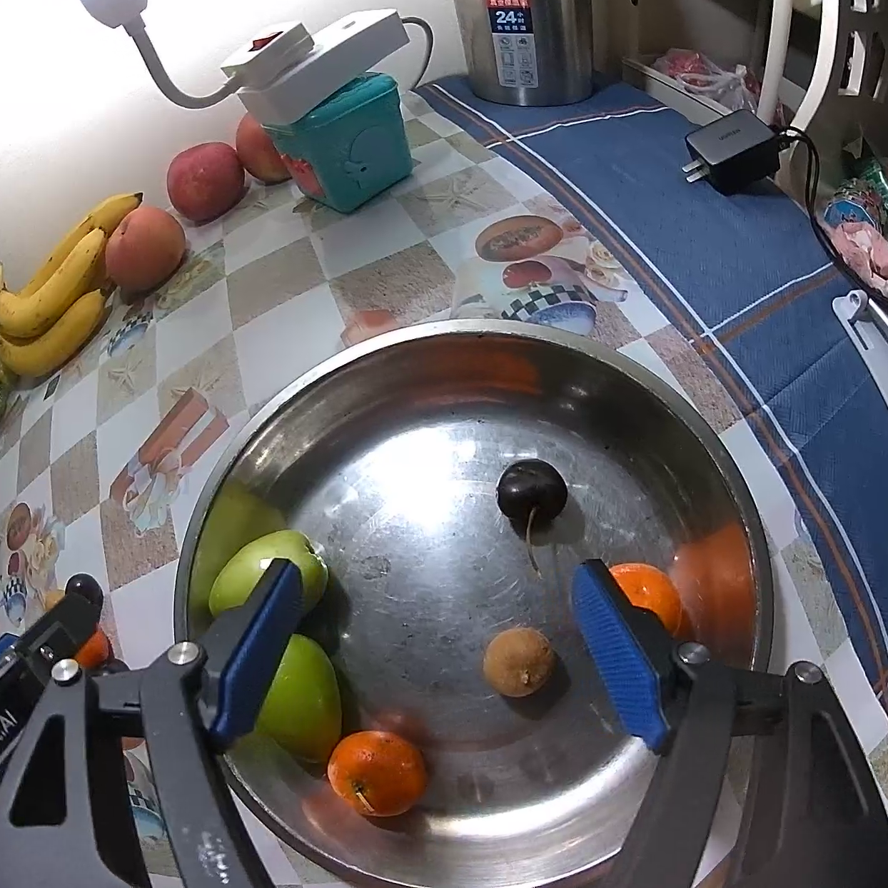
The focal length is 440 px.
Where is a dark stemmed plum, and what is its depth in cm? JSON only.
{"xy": [532, 496], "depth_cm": 15.8}
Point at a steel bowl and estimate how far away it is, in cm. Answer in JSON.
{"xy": [584, 382], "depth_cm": 16.9}
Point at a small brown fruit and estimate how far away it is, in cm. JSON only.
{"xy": [517, 662], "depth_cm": 13.5}
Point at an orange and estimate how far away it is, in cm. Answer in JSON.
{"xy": [376, 772], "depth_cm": 12.5}
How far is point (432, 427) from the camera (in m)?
0.198
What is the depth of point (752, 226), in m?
0.213
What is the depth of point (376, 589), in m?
0.178
